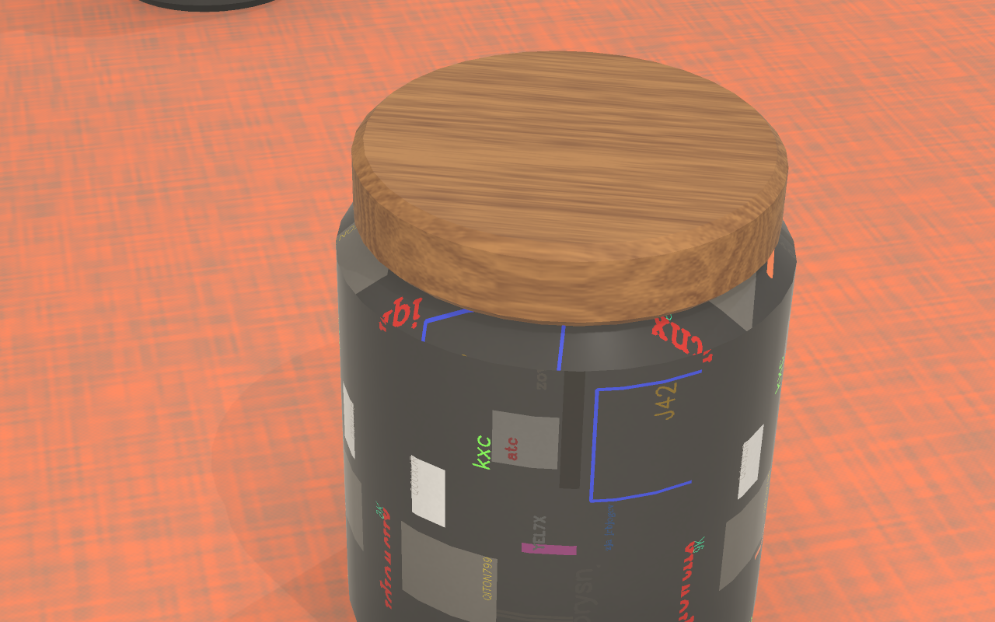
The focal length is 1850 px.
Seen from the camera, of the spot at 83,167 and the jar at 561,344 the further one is the spot at 83,167.
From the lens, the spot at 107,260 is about 0.470 m away.
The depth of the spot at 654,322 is 0.291 m.
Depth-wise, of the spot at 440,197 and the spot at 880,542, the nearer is the spot at 440,197.
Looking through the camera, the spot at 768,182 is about 0.299 m away.
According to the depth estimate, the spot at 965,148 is 0.529 m from the camera.
